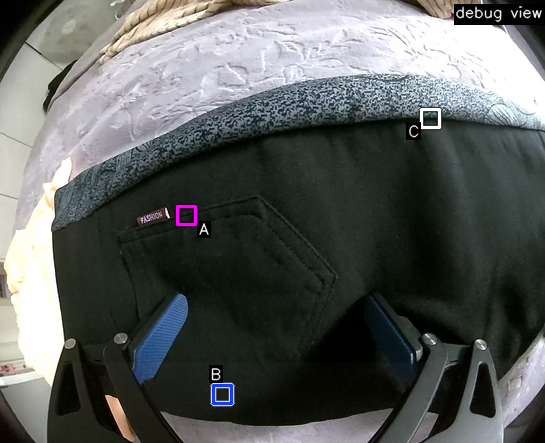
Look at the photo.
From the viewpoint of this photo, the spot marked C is 0.08 meters away.
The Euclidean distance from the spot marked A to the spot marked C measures 0.14 meters.
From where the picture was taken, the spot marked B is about 0.09 meters away.
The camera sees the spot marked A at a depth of 0.09 meters.
